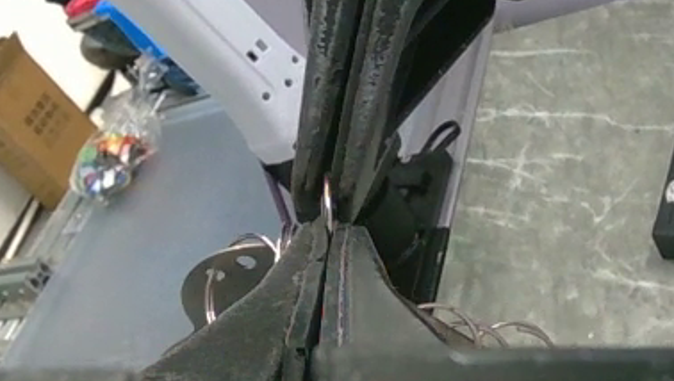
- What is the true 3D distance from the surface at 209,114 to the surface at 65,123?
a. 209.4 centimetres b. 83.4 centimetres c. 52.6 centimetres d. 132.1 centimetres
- a
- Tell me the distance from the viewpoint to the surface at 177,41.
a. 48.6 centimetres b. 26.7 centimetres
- a
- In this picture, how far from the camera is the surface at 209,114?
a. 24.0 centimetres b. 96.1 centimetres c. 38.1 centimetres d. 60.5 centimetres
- b
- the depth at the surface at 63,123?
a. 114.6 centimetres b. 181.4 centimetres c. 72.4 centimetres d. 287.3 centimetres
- d
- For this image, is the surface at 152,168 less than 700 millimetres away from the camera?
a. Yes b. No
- b
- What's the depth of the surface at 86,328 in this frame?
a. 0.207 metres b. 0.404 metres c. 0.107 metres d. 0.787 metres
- d
